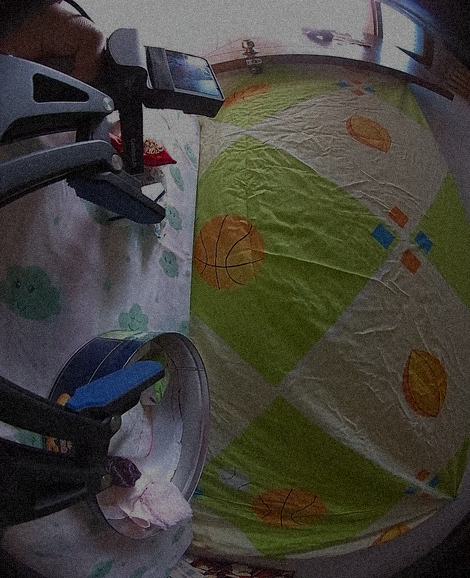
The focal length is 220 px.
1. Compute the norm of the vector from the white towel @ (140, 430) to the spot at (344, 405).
31.4 cm
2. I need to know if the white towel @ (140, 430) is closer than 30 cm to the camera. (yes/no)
yes
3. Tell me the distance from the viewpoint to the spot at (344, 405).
29.5 cm
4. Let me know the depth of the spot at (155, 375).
10.1 cm
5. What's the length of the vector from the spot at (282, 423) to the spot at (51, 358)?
36.6 cm
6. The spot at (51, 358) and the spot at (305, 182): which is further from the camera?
the spot at (305, 182)
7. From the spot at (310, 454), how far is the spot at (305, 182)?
52.2 cm
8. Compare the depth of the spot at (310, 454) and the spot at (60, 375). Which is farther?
the spot at (310, 454)
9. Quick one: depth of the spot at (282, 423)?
33.5 cm
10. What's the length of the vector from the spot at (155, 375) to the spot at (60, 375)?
12.3 cm
